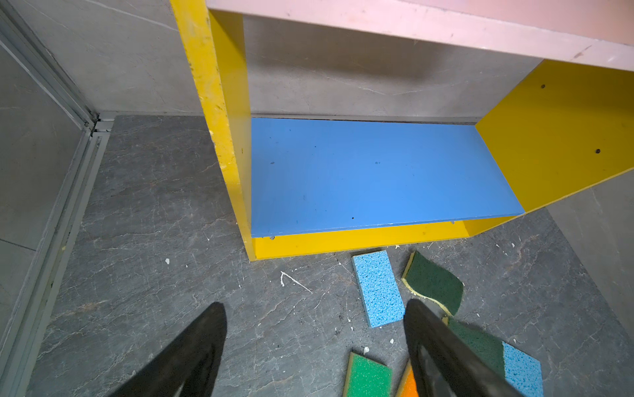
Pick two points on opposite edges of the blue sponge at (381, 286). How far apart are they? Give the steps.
True size: about 7.3 cm
Endpoints: (361, 292), (396, 283)
Size in the image = sqrt((396 - 361)^2 + (292 - 283)^2) = 36 px
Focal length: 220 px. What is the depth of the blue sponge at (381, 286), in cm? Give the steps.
Distance = focal length * true size / size in the image = 220 * 7.3 / 36 = 44.6 cm
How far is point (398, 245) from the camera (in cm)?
49.2
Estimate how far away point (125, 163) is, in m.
0.46
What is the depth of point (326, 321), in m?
0.40
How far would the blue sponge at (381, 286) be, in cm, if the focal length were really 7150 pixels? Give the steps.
Distance = focal length * true size / size in the image = 7150 * 7.3 / 36 = 1449.9 cm
